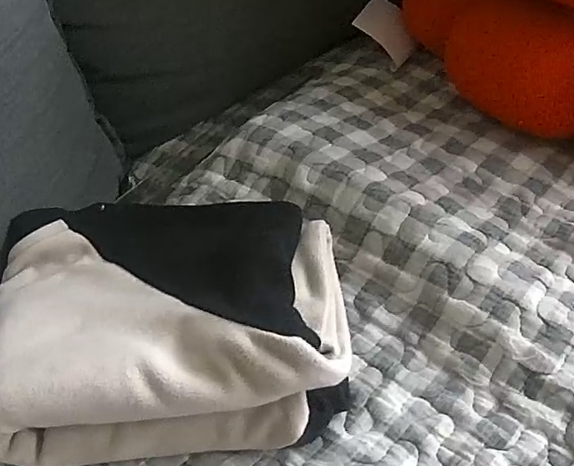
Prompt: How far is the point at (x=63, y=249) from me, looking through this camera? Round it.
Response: 37cm

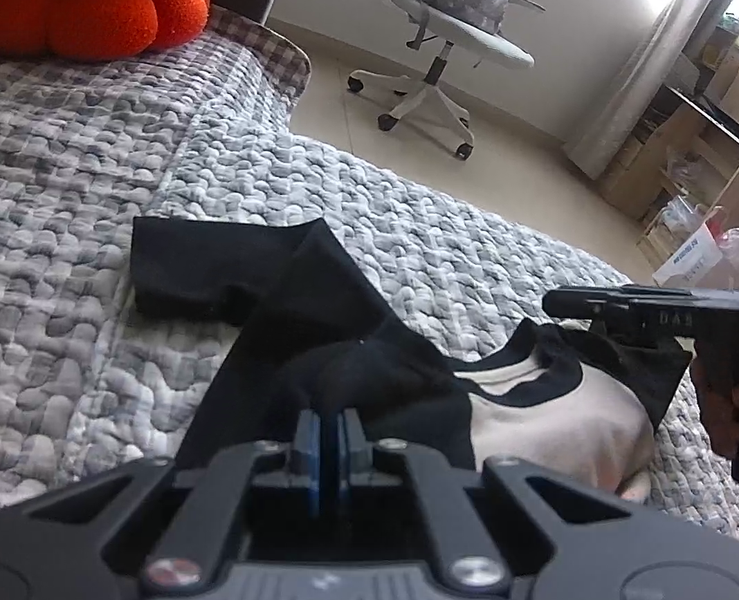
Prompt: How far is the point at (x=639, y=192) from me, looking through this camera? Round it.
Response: 230cm

